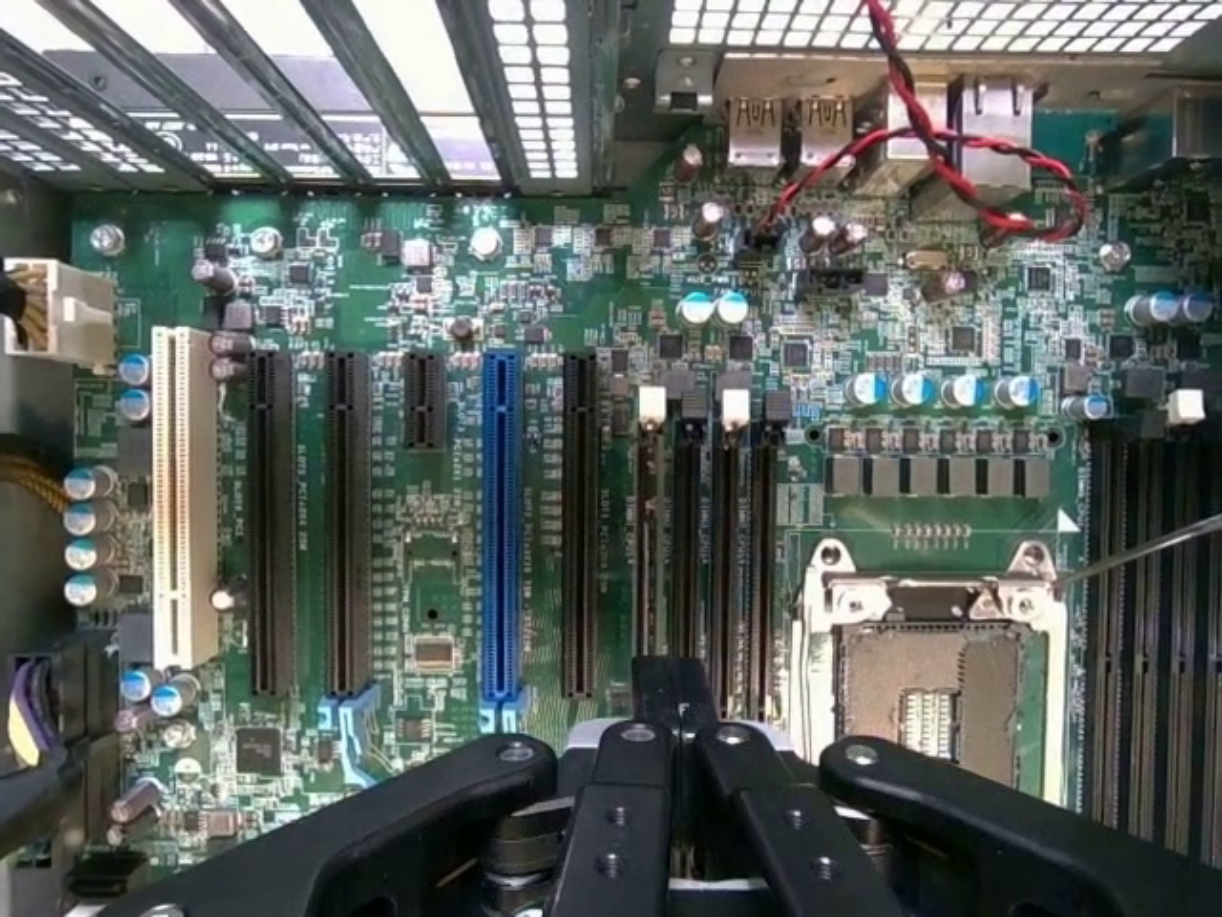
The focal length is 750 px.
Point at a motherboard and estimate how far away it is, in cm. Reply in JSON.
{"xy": [451, 457], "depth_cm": 20.4}
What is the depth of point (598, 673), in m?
0.205
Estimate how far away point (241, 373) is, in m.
0.195
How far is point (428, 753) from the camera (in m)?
0.206
